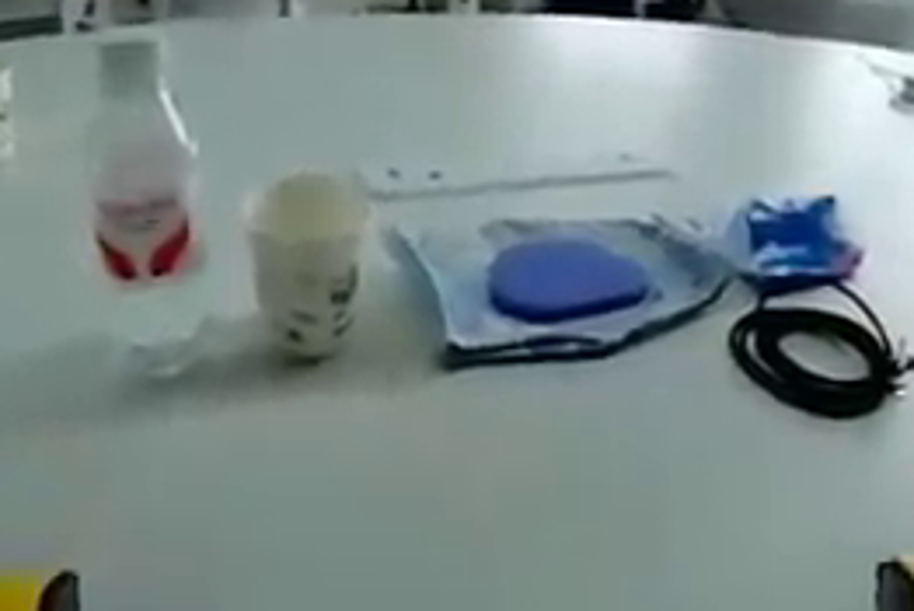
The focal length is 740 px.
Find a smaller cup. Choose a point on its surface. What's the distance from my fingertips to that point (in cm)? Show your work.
Where the fingertips would meet: pixel (441, 548), depth ≈ 12.4 cm
Smaller cup: pixel (326, 277), depth ≈ 36.3 cm
Ahead = object depth - fingertip depth = 36.3 - 12.4 = 23.9 cm
Right of the fingertips ≈ -6.2 cm
Down from the fingertips ≈ -4.4 cm
Straight-line distance = √(ahead² + right² + down²) = √(23.9² + (-6.2)² + (-4.4)²) = 25.1 cm
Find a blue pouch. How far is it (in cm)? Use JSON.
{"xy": [542, 267], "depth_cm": 47.4}
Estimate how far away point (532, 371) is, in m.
0.405
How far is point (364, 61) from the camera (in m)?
0.876
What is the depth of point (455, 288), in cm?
44.4
